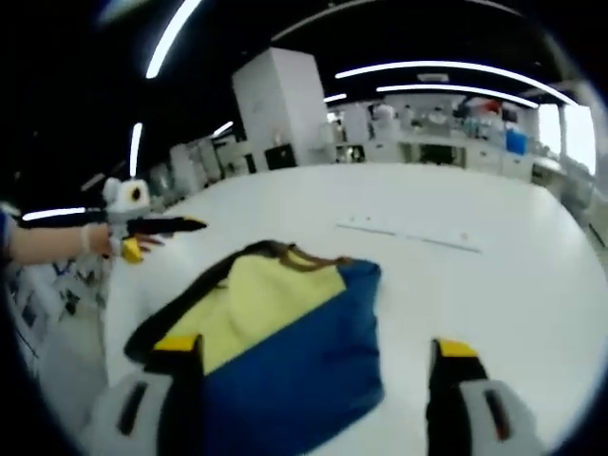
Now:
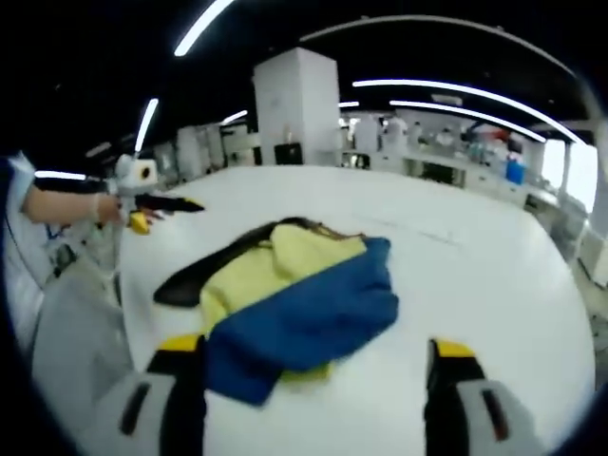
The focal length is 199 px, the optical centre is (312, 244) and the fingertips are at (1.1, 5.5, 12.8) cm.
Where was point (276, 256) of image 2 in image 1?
[230, 307]
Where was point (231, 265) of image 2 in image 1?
[197, 309]
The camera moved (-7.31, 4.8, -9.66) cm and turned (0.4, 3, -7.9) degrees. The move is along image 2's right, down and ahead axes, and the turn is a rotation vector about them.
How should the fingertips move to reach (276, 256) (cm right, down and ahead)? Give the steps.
In image 1: (230, 307)
Lens distortion: too large to triangulate
Estimated depth ≈ 33.0 cm
Right of the camera = (x − centre x) × depth ÷ focal length = (276 − 312) × 33.0 ÷ 199 = -6.0 cm
Down from the camera = (y − centre y) × depth ÷ focal length = (256 − 244) × 33.0 ÷ 199 = 2.0 cm
From the fingertips = (right, down, depth) − fingertips = (-6.0, 2.0, 33.0) − (1.1, 5.5, 12.8) = (-7.1, -3.5, 20.2) cm
Is that point where the fingertips would close? no
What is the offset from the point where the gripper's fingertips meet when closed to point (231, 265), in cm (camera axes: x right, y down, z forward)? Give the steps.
In image 1: (197, 309)
Lens distortion: too large to triangulate
Estimated depth ≈ 31.6 cm
Right of the camera ≈ -13.7 cm
Down from the camera ≈ 3.6 cm
From the fingertips = (right, down, depth) − fingertips = (-13.7, 3.6, 31.6) − (1.1, 5.5, 12.8) = (-14.8, -1.9, 18.8) cm
Is that point where the fingertips would close? no
